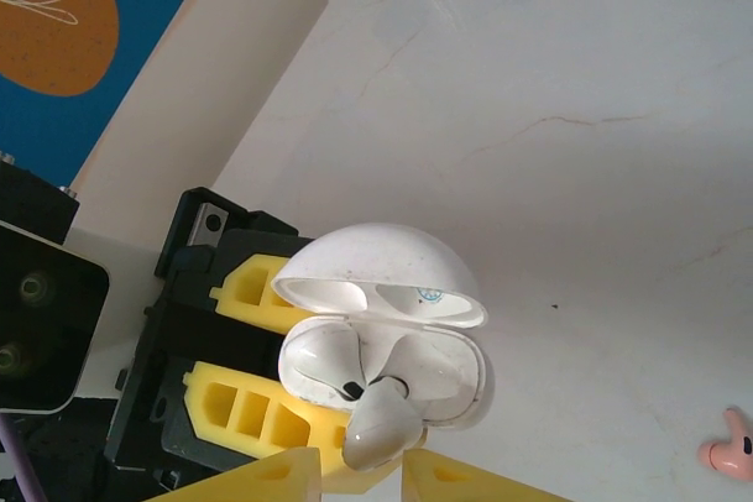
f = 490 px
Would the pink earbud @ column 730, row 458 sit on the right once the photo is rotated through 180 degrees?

no

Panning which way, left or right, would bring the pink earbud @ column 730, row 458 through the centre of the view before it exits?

right

